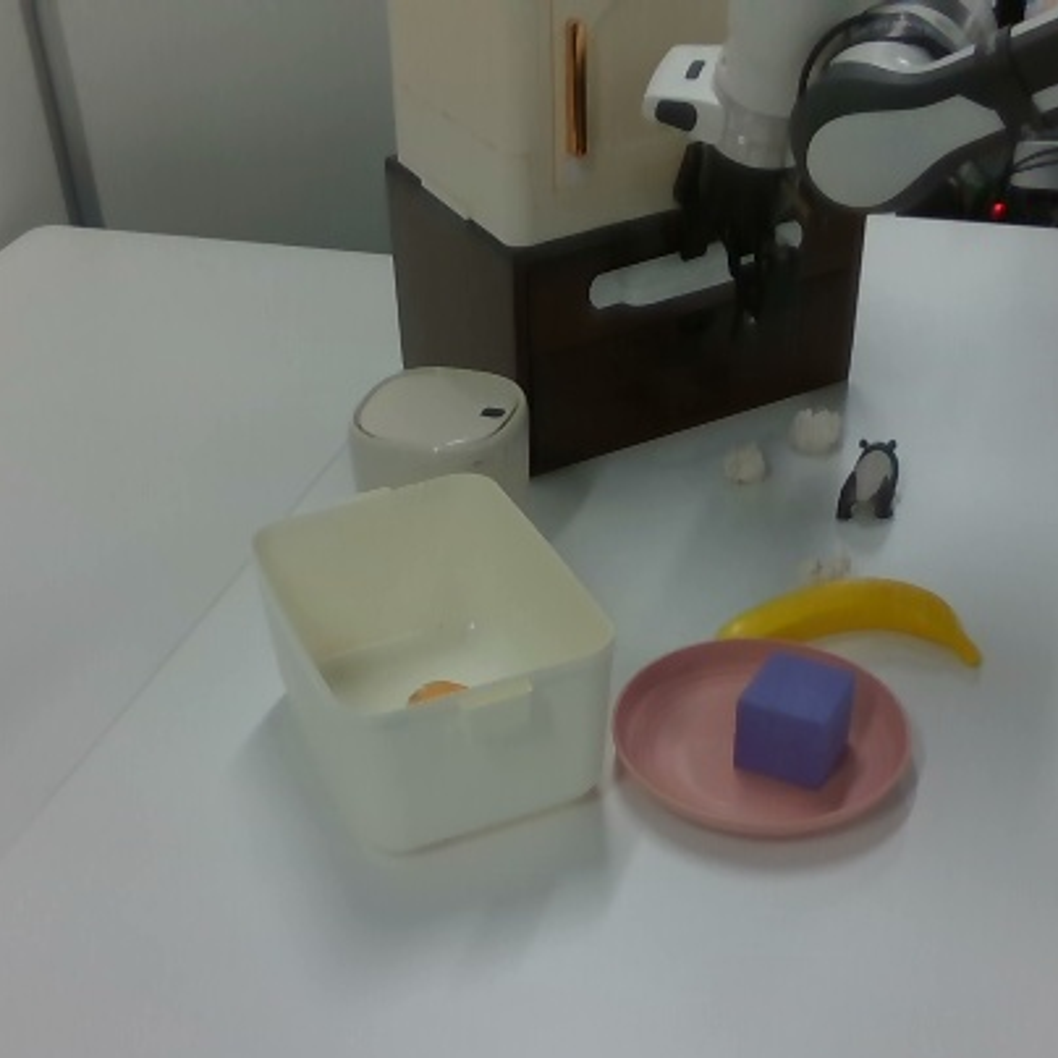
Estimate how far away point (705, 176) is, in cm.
119.7
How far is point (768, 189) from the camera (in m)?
1.18
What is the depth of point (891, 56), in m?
0.99
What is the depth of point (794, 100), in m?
1.10
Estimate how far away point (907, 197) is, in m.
1.02
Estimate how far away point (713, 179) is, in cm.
118.9
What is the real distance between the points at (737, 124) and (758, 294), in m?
0.14
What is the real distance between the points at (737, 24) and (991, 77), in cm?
20.3
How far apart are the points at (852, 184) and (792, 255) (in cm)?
19.1
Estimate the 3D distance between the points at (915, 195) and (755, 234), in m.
0.20
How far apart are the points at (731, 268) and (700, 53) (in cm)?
16.4
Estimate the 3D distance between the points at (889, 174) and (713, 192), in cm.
21.5
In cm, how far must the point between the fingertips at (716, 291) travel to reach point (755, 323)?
5.8
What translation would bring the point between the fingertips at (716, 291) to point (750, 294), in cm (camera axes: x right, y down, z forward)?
1.5, 1.7, -6.9
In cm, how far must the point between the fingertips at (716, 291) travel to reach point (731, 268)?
7.3
